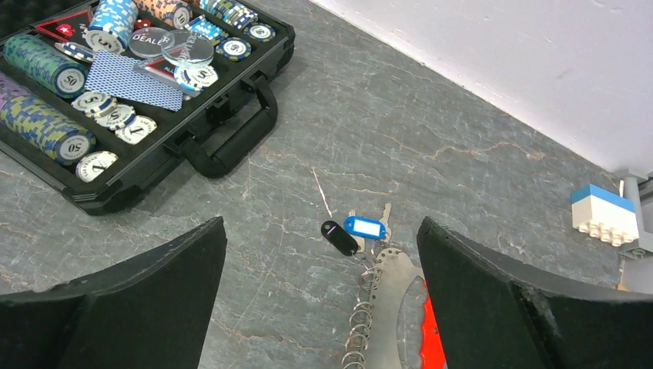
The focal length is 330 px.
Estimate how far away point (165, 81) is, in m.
0.36
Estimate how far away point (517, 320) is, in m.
0.07
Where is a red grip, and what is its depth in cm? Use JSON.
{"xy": [430, 338], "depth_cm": 33.9}
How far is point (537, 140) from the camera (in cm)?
51.9
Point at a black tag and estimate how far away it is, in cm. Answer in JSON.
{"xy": [339, 237], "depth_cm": 37.2}
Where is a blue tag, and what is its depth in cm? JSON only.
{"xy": [363, 227], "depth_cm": 38.2}
